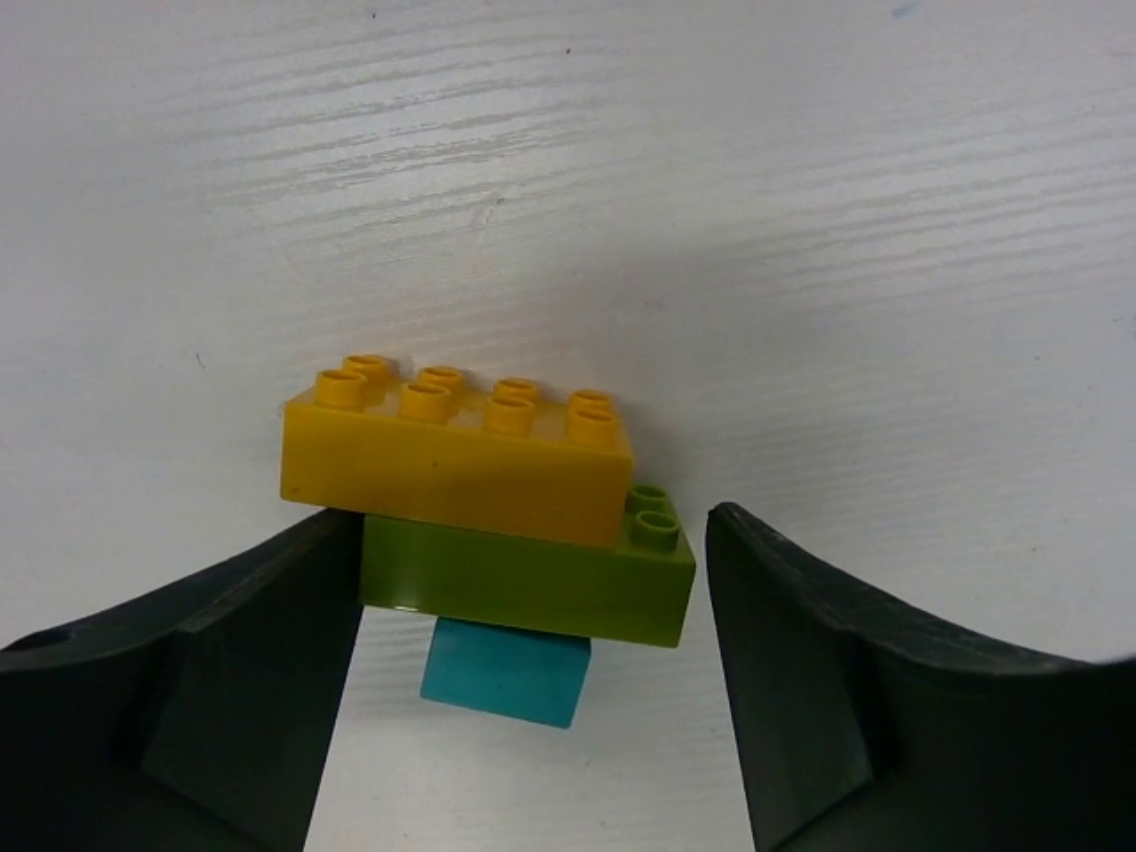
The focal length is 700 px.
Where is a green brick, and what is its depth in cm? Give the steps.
Location: (625, 593)
Endpoints: (364, 530), (695, 571)
Apparent size = sqrt((695 - 364)^2 + (571 - 530)^2) = 334 px
Actual size: about 6.3 cm
Distance from the camera = focal length * actual size / apparent size = 700 * 6.3 / 334 = 13.2 cm
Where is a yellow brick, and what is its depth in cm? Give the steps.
Location: (435, 451)
Endpoints: (284, 421), (630, 475)
Apparent size = sqrt((630 - 284)^2 + (475 - 421)^2) = 350 px
Actual size: about 6.3 cm
Distance from the camera = focal length * actual size / apparent size = 700 * 6.3 / 350 = 12.6 cm
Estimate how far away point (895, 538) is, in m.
0.163
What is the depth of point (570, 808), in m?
0.185
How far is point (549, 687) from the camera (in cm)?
14.3
